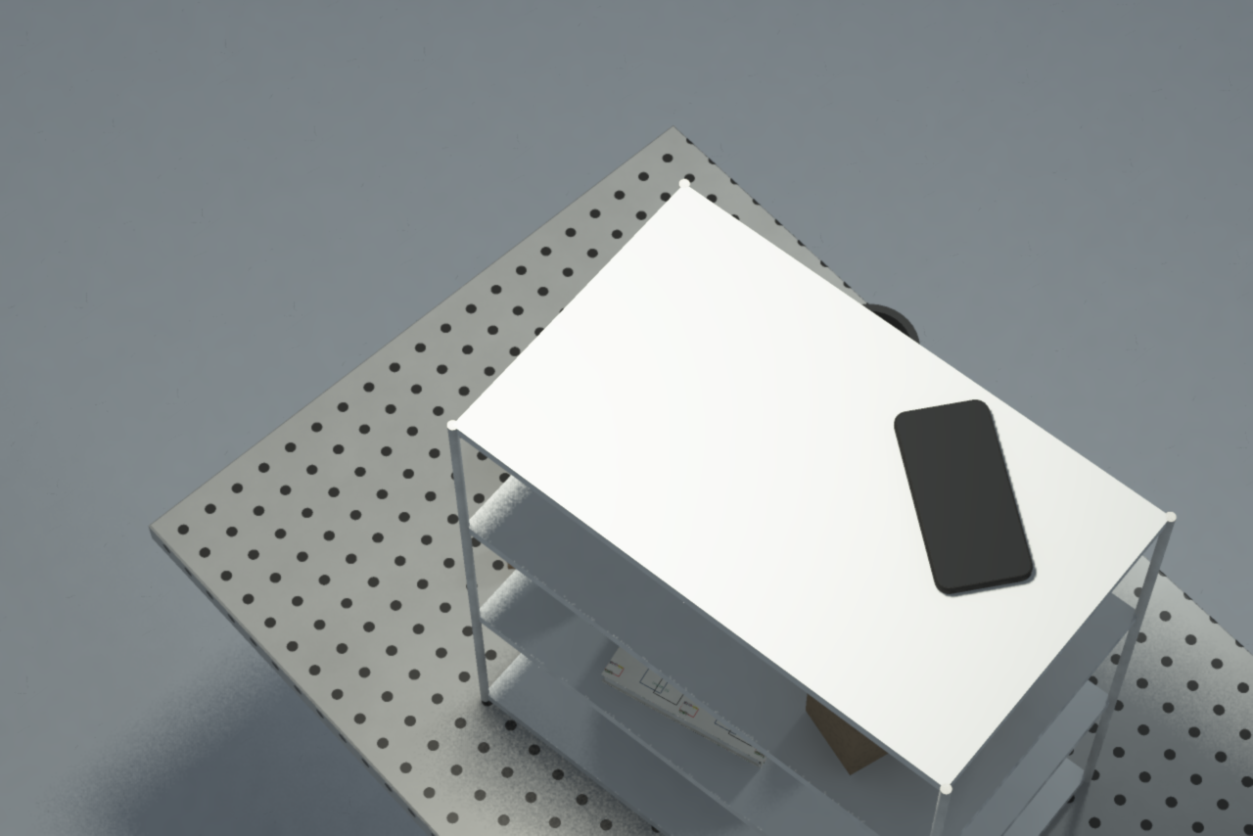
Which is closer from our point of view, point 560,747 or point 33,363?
point 560,747

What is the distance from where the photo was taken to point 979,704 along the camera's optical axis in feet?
7.338

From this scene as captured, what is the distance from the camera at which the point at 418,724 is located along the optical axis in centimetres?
278.5

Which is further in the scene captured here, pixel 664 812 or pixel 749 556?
pixel 664 812

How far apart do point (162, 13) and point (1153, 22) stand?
1.332 m

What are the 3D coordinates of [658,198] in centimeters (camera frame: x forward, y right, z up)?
(304.5, 3.1, 21.3)

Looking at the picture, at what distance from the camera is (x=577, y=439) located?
92.17 inches

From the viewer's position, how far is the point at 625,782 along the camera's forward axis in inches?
108.10

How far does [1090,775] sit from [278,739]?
1291 mm

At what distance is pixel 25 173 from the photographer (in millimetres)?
4120

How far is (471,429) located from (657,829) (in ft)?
1.782

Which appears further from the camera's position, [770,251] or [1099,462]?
[1099,462]

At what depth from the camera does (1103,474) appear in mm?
2323

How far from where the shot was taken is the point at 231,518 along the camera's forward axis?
9.462 feet

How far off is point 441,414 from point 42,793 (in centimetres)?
103.1

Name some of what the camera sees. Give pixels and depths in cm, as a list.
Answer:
- phone (962, 496): 230.6 cm

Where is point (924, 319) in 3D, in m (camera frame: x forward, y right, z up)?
(4.004, 0.379, 0.125)

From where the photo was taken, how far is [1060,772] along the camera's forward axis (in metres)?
2.747
